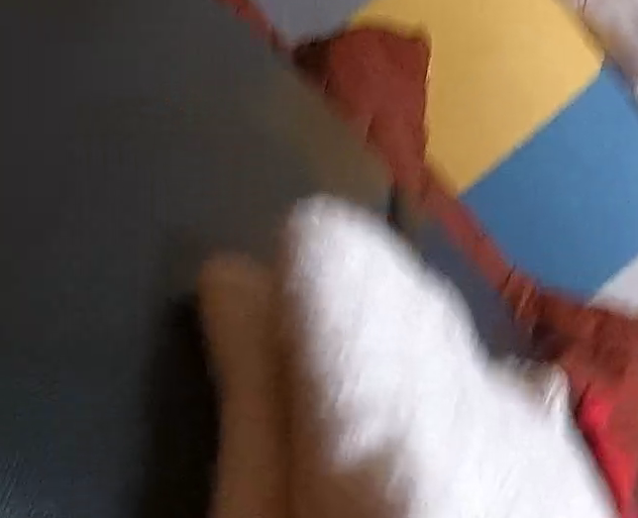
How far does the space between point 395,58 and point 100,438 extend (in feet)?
2.644

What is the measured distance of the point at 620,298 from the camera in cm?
151.2

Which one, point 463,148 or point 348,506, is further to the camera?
point 463,148

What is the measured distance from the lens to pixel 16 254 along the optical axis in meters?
0.194

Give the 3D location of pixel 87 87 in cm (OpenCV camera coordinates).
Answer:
(-11.7, -9.5, 29.5)

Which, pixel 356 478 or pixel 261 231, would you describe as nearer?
pixel 356 478

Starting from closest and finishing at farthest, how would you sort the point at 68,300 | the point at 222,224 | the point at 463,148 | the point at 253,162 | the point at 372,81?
the point at 68,300 < the point at 222,224 < the point at 253,162 < the point at 372,81 < the point at 463,148

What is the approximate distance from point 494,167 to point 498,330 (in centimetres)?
61.7

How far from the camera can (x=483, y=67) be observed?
106.7cm

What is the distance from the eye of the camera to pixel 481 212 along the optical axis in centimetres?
115.8

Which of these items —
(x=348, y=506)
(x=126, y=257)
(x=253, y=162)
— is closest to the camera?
(x=348, y=506)

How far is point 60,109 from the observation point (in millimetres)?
266

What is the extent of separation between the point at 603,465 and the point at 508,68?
0.753 m

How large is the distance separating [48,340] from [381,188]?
0.412 meters

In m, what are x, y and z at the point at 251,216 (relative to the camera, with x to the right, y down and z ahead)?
(-0.037, -0.024, 0.336)

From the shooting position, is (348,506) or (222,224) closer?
(348,506)

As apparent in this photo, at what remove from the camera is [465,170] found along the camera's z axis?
1129 mm

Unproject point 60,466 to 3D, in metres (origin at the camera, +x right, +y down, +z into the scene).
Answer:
(-0.075, 0.057, 0.157)

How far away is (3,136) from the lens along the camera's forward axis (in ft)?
0.743

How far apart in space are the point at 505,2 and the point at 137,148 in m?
0.965

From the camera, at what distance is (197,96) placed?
38.4 centimetres

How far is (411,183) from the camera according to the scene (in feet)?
2.570

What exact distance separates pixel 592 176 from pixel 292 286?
3.635 feet
